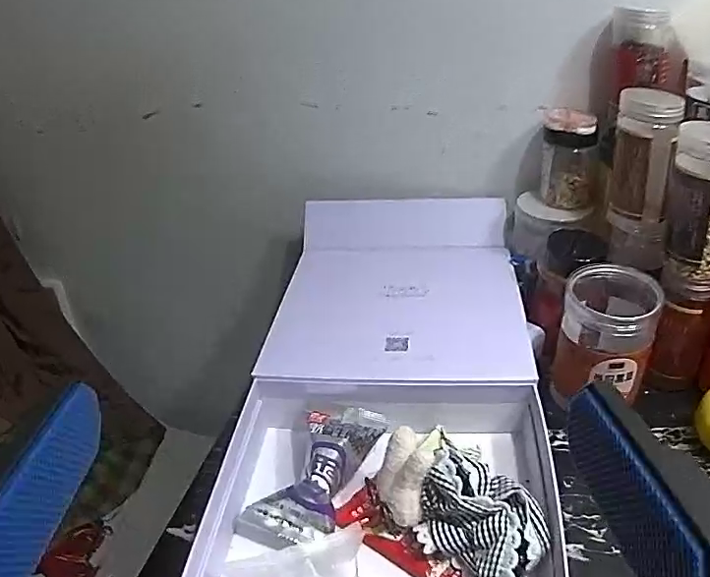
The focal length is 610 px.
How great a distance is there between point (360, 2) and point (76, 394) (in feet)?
1.858

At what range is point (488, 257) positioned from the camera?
2.039 feet

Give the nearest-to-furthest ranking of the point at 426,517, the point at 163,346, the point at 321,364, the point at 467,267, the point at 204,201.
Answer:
the point at 426,517 → the point at 321,364 → the point at 467,267 → the point at 204,201 → the point at 163,346

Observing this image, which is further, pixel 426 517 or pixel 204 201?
pixel 204 201

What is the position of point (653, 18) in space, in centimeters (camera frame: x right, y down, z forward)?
(27.9, -23.8, 46.5)

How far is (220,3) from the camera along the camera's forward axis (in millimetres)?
600

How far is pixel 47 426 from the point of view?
0.090 metres

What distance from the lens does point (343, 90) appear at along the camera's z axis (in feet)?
2.053

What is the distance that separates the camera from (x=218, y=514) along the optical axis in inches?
15.04

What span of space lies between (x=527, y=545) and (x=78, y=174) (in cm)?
72.4

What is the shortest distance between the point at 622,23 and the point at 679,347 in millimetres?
301

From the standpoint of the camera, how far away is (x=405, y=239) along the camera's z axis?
0.654 meters

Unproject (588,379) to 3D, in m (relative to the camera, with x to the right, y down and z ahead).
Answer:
(0.191, 0.079, 0.466)

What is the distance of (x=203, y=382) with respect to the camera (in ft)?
3.031

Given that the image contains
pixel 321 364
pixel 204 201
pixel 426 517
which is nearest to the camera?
pixel 426 517

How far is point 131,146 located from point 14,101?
210 millimetres

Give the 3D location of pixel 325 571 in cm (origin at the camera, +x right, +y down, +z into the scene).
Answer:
(-1.7, 17.5, 34.2)

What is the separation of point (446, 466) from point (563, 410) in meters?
0.177

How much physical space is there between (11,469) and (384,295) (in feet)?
1.625

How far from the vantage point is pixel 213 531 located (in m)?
0.372

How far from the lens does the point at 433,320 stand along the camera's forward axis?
1.732ft

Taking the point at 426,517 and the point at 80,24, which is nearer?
the point at 426,517

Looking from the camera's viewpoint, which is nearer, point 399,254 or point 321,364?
point 321,364
